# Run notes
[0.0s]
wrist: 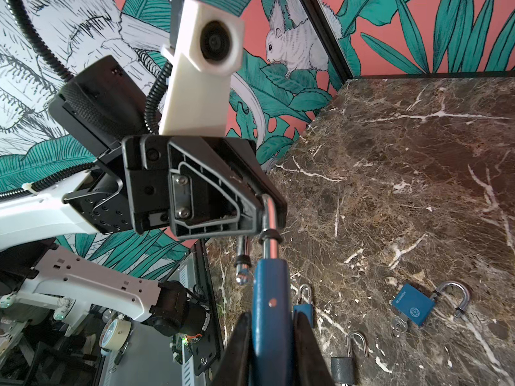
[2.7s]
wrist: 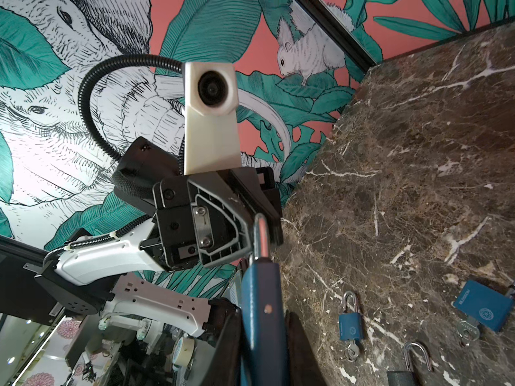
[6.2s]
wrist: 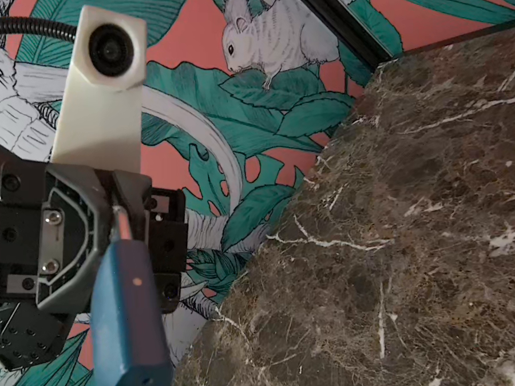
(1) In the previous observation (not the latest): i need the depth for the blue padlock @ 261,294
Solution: 75 mm
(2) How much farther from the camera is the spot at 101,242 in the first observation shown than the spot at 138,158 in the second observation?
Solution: 484 mm
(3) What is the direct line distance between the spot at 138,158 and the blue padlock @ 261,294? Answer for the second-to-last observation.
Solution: 199 mm
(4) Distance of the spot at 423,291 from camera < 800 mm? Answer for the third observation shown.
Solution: Yes
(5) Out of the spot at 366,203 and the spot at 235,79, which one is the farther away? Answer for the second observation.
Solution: The spot at 366,203
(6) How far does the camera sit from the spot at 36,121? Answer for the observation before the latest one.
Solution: 582 mm
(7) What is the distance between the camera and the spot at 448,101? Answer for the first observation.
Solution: 402 mm
